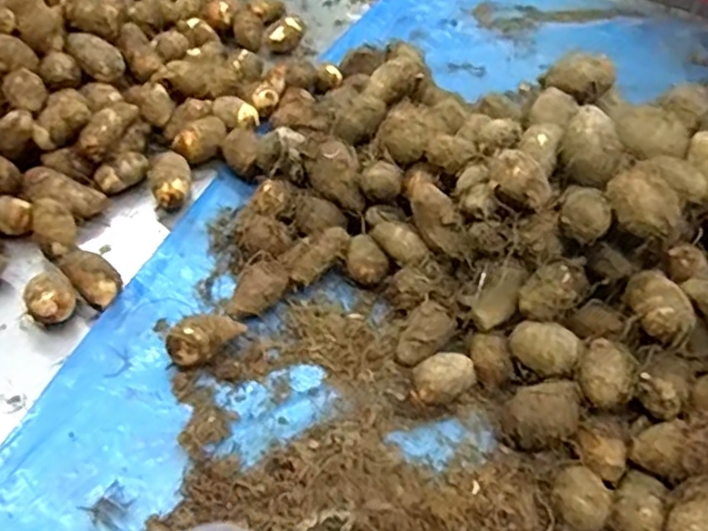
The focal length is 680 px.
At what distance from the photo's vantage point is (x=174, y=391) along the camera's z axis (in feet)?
1.62

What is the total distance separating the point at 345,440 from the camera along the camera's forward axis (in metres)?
0.46

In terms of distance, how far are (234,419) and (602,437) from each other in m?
0.25

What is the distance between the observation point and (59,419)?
0.47 m

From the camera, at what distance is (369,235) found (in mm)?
574

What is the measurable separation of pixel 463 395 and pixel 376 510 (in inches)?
5.04

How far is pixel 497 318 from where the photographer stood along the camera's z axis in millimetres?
516

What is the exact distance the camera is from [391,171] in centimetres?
56.1

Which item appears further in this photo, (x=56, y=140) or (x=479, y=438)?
(x=56, y=140)

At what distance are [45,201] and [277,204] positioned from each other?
7.57 inches

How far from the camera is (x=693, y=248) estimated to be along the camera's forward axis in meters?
0.49

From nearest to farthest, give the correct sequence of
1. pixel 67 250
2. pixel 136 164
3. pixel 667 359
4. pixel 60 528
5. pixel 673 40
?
pixel 60 528 → pixel 667 359 → pixel 67 250 → pixel 136 164 → pixel 673 40

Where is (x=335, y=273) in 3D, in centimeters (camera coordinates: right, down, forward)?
(-1.6, 0.7, 57.8)

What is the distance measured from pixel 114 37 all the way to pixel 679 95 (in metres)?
0.51

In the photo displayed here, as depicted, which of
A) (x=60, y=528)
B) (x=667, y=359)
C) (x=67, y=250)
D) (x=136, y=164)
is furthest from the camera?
(x=136, y=164)

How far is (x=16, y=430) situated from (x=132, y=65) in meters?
0.37

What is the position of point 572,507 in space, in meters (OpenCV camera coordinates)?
(0.138, 0.153, 0.439)

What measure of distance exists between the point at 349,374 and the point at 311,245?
0.11m

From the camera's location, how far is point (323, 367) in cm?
52.1

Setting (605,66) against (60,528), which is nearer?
(60,528)

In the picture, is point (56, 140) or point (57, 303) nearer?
point (57, 303)

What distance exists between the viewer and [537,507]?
0.46 meters

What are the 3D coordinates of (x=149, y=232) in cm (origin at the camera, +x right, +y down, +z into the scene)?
(-18.1, -2.9, 59.6)
